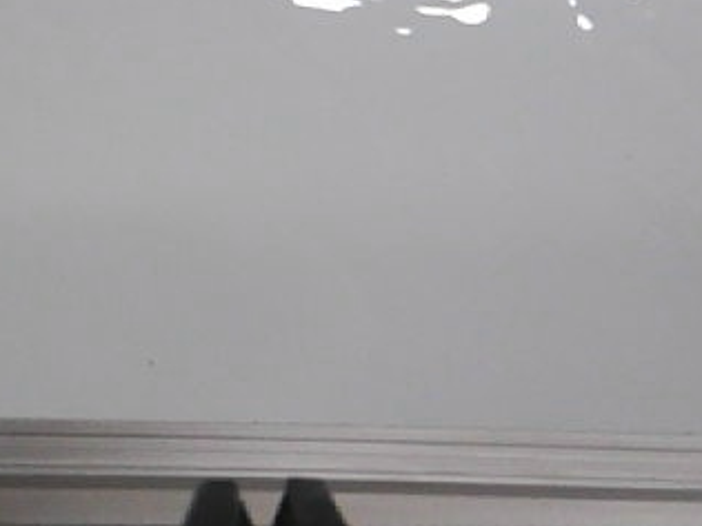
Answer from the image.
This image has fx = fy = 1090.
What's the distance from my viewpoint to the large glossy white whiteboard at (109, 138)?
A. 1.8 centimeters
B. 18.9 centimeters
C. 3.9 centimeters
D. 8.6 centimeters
B
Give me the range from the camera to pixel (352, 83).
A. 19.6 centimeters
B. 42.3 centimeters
A
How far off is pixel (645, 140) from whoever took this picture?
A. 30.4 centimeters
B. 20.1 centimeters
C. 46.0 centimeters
B
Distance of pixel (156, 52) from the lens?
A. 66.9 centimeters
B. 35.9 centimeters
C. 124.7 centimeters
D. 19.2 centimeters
D
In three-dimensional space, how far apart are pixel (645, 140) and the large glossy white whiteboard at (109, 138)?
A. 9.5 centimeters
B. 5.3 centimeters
A
